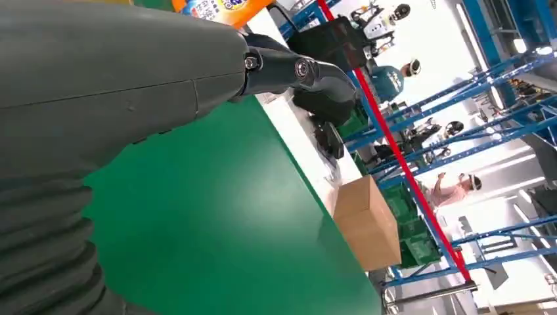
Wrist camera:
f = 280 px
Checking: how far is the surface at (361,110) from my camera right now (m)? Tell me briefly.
That's 2.31m.
